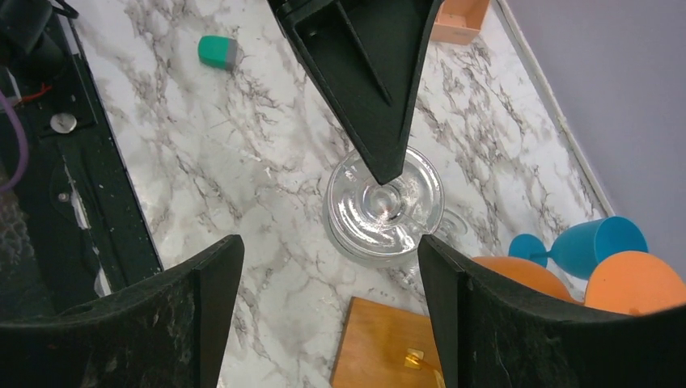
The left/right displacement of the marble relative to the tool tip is 15.6 cm to the left.
